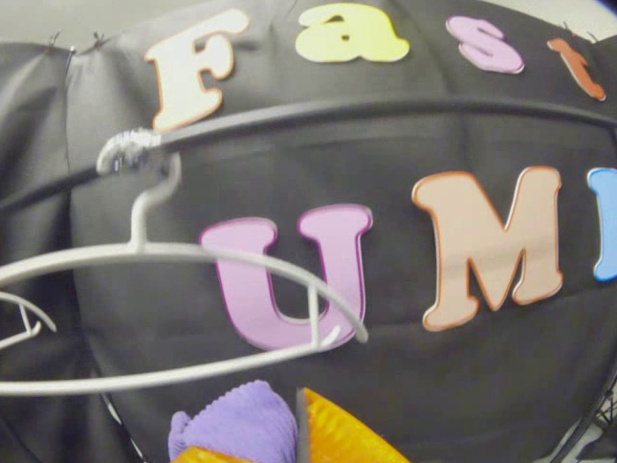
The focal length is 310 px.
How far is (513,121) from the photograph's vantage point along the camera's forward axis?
0.496 metres

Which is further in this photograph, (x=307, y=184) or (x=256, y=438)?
(x=307, y=184)

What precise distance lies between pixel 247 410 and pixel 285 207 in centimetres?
46.5

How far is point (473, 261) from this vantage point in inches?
19.27

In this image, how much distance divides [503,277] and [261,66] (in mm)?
673

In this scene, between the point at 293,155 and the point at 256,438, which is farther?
the point at 293,155

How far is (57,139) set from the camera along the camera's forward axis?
479 mm

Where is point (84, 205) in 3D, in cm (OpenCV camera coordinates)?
(-44.5, -7.6, 49.4)

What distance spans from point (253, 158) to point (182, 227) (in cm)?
20.3

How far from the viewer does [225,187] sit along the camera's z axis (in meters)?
0.552

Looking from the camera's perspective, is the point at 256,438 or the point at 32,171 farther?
the point at 32,171

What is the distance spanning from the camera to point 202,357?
1.797 ft

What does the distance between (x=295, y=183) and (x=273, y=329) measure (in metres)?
0.307

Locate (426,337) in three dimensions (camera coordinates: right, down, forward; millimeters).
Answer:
(226, 218, 514)

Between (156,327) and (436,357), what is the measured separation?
0.565m

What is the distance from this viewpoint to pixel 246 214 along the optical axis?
54.7 centimetres

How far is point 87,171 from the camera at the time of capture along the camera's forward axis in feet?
0.577

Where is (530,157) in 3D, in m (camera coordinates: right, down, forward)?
(0.457, -0.189, 0.489)

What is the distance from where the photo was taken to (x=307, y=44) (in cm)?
55.0

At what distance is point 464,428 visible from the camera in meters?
0.495

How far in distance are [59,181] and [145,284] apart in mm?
410
